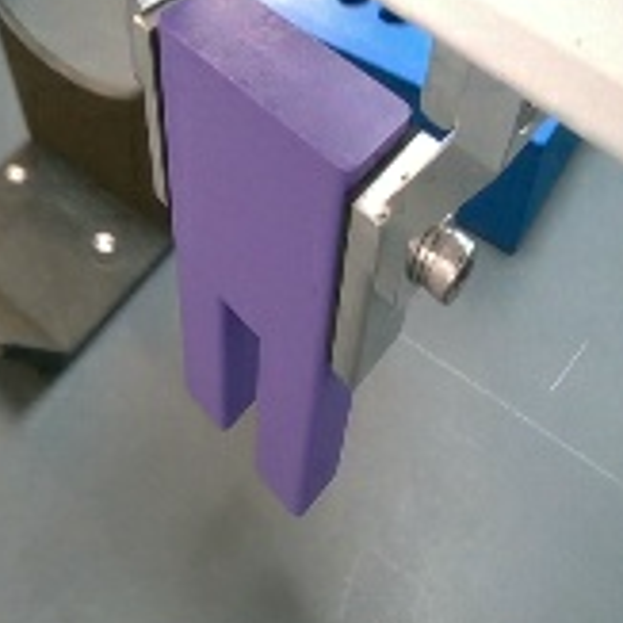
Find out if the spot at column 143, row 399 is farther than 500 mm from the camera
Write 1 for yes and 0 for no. 0
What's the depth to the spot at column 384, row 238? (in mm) 109 mm
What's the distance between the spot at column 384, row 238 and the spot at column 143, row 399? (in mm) 179 mm
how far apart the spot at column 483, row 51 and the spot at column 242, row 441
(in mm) 193 mm
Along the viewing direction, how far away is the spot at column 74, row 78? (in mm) 288 mm
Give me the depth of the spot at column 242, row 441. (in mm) 251 mm
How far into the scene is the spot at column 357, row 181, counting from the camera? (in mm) 113 mm
